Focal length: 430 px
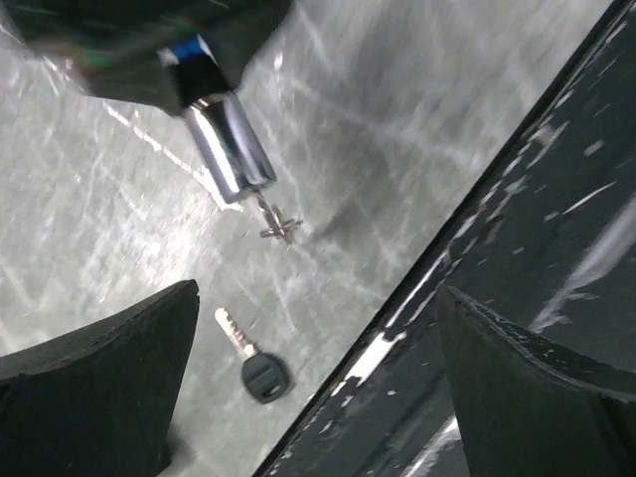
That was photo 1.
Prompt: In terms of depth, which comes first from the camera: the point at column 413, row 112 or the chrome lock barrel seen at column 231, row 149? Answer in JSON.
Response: {"result": "chrome lock barrel seen at column 231, row 149"}

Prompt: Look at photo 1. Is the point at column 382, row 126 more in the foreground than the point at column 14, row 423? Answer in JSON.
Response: {"result": false}

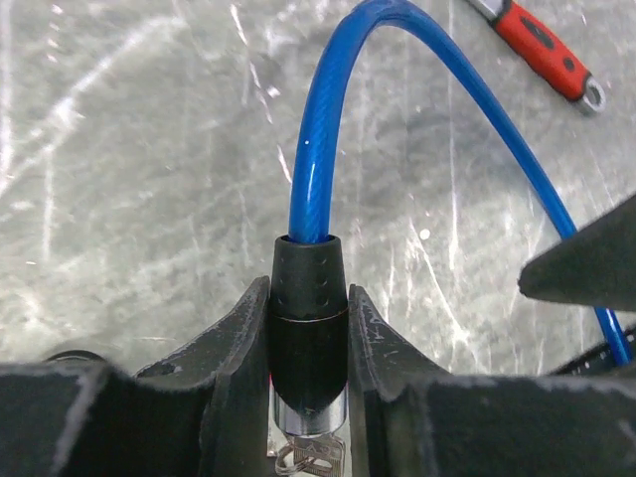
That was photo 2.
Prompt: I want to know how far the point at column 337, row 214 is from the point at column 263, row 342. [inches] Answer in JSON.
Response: {"result_in": 7.1}

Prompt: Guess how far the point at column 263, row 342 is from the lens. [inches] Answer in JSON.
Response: {"result_in": 4.4}

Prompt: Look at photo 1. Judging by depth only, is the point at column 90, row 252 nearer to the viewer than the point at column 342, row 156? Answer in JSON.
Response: {"result": false}

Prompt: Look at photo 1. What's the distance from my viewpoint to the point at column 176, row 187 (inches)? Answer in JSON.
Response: {"result_in": 10.6}

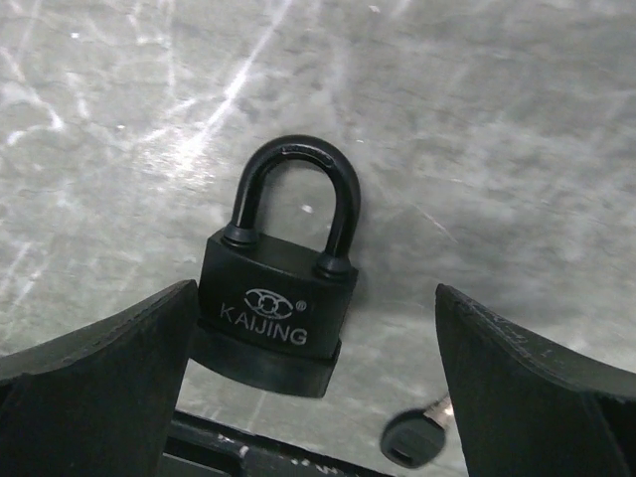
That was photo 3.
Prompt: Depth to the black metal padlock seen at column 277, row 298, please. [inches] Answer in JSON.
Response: {"result_in": 5.5}

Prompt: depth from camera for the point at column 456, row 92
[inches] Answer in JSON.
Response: {"result_in": 5.3}

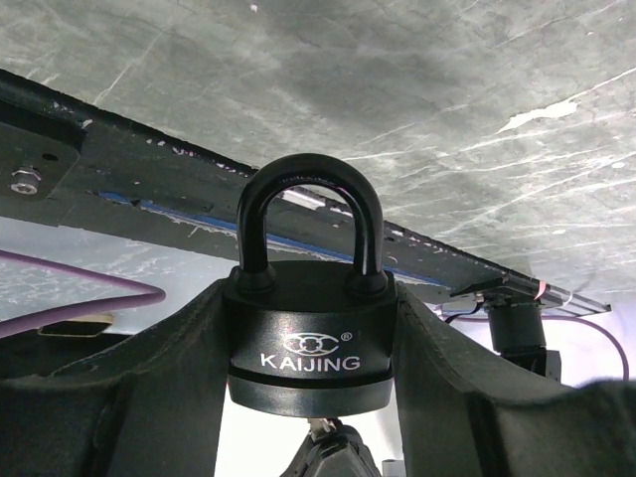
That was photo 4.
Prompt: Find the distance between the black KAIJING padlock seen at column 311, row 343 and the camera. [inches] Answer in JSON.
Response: {"result_in": 5.0}

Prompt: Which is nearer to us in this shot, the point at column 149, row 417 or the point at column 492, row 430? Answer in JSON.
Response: {"result": "point at column 492, row 430"}

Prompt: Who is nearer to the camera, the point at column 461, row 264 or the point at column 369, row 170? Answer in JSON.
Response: {"result": "point at column 369, row 170"}

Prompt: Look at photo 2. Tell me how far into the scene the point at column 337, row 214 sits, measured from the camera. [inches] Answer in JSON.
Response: {"result_in": 11.2}

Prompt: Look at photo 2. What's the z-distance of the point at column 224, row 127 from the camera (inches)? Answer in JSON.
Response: {"result_in": 10.5}

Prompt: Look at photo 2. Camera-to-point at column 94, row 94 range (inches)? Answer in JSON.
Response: {"result_in": 9.7}

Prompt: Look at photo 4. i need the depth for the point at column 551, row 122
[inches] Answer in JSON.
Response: {"result_in": 7.6}

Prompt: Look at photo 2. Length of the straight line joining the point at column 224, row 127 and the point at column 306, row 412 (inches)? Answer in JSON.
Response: {"result_in": 7.6}

